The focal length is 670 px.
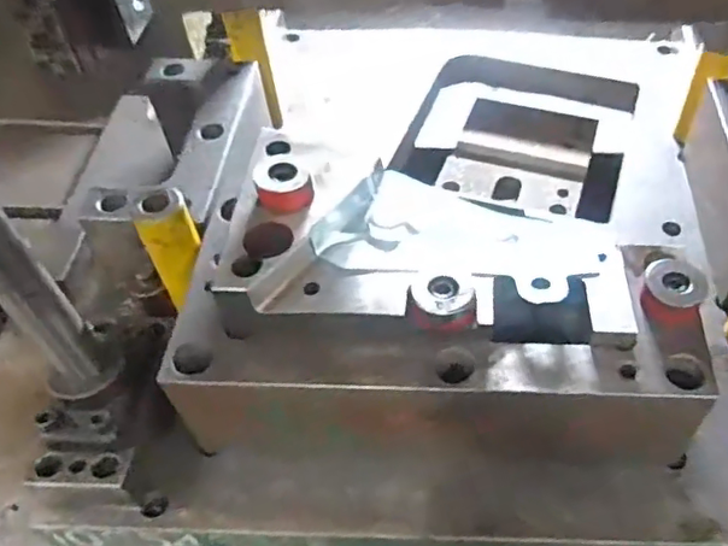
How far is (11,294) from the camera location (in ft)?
1.43

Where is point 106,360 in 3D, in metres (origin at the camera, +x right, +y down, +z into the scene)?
(-0.179, 0.065, 0.503)

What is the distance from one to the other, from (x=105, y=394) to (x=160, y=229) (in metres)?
0.13

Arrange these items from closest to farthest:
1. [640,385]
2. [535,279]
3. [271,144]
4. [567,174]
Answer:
[640,385] → [535,279] → [271,144] → [567,174]

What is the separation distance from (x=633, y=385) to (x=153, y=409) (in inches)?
14.09

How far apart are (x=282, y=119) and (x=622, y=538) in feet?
1.95

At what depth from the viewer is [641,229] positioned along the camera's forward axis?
716 mm

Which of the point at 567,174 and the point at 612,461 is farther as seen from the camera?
the point at 567,174

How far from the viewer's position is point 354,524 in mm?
495

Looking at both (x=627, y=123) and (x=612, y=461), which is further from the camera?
(x=627, y=123)

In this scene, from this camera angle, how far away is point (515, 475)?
0.49m

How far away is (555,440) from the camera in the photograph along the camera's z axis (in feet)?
1.65

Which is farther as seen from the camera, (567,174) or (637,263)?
(567,174)

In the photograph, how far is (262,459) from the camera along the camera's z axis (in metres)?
0.52

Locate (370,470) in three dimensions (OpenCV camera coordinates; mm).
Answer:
(6, 150, 498)

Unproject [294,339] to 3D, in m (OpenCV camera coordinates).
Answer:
(-0.047, 0.049, 0.491)

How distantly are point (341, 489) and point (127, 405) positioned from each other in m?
0.17

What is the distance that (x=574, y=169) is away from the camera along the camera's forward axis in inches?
32.08

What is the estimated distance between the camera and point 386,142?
2.612 ft

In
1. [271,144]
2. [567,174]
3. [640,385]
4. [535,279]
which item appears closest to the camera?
[640,385]

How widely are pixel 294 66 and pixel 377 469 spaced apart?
58.0 centimetres

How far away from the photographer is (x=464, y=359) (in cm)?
45.4

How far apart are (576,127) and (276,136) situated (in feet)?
1.56
